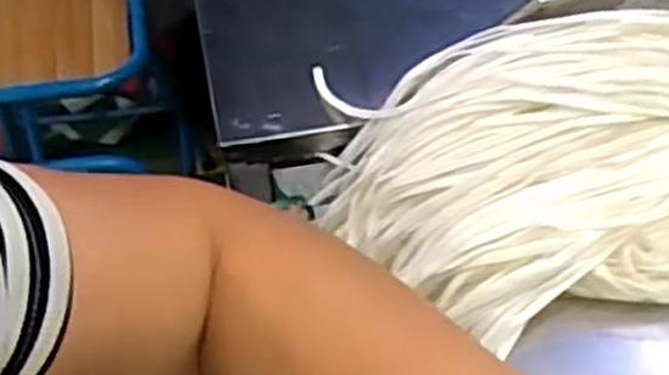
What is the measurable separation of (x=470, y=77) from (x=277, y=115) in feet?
0.48

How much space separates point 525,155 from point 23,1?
43.43 inches

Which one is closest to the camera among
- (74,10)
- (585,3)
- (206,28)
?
(585,3)

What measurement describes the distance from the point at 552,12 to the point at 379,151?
0.459ft

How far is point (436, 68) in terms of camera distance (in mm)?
579

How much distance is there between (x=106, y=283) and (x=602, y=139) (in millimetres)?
308

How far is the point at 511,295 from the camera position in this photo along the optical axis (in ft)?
1.64

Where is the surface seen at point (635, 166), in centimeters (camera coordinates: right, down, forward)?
(17.9, -1.3, 51.7)

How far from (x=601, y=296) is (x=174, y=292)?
0.28m

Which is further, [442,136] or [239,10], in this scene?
[239,10]

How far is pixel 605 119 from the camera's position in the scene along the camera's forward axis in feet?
1.70

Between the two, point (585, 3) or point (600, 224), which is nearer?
point (600, 224)

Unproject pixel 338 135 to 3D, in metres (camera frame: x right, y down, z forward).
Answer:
(0.004, -0.036, 0.627)

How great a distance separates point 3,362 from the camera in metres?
0.28

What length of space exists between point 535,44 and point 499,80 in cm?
3.7

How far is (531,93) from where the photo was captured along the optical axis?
1.730ft

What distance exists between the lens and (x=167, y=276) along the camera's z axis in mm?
339

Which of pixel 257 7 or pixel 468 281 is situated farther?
pixel 257 7

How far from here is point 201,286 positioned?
34.4 cm

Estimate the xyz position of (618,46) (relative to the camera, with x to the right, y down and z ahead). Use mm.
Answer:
(174, -86, 535)

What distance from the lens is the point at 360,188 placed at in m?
0.57

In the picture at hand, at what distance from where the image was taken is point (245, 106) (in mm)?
653

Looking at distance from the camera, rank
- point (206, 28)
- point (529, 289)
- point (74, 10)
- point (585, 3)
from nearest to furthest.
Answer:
1. point (529, 289)
2. point (585, 3)
3. point (206, 28)
4. point (74, 10)
